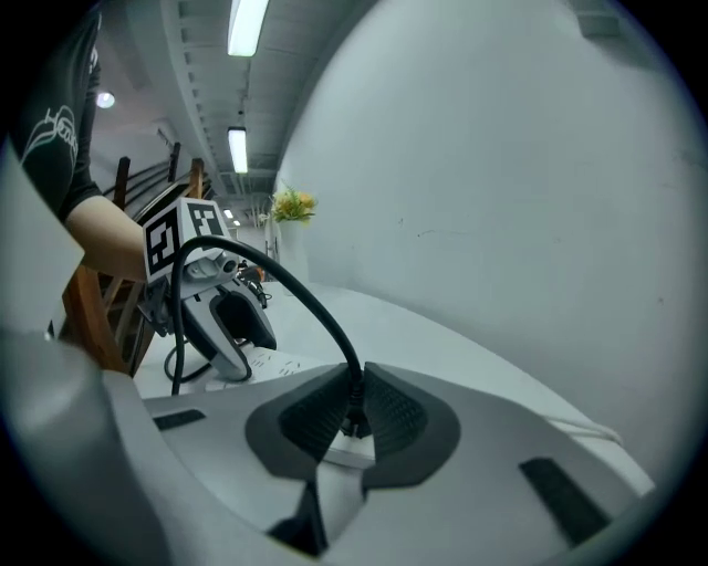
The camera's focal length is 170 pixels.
In the depth comparison of point column 410, row 184 and point column 248, row 185, the closer one is point column 410, row 184.
In the depth comparison of point column 404, row 324 and point column 482, row 359, the closer one is point column 482, row 359.
In the depth comparison of point column 271, row 168 and point column 418, row 142, the closer one is point column 418, row 142.
The range from the camera to point column 370, row 348 is 255 millimetres.
Point column 418, row 142 and point column 404, row 324 sit about 421 millimetres from each other.
